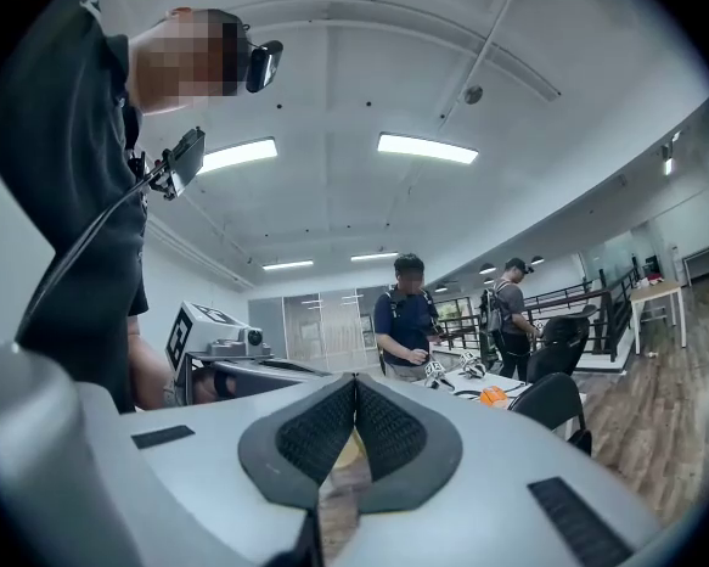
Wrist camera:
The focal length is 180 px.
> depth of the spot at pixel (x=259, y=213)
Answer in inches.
The camera is 136 inches from the spot at pixel (x=259, y=213).
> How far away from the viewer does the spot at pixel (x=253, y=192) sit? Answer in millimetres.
The camera is 2889 millimetres from the spot at pixel (x=253, y=192).
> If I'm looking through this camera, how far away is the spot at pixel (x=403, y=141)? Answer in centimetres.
The depth is 149 centimetres.
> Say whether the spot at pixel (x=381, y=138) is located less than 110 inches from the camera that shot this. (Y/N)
Y.
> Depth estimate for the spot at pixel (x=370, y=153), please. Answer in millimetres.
The camera is 2512 millimetres from the spot at pixel (x=370, y=153).
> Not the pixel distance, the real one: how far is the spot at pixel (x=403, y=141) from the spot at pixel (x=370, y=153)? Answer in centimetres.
Close to 124 centimetres.
